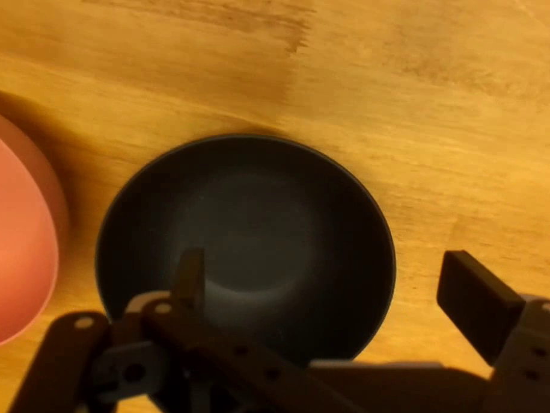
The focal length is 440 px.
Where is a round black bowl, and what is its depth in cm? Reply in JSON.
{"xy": [246, 196], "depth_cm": 30.1}
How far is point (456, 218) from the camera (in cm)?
30.0
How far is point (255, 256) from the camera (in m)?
0.319
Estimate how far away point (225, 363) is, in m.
0.087
